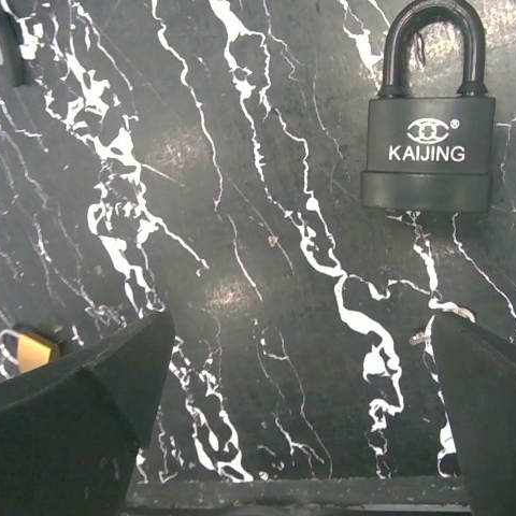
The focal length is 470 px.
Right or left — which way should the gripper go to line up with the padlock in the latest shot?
Right
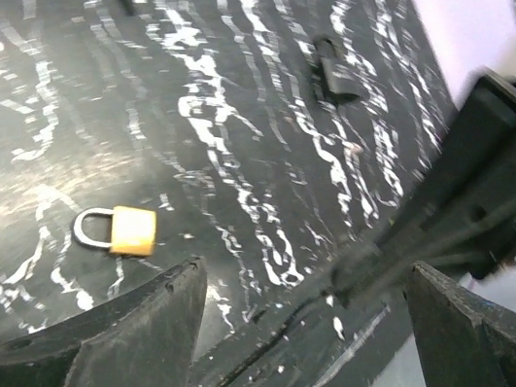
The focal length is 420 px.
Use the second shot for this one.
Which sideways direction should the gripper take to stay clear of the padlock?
Right
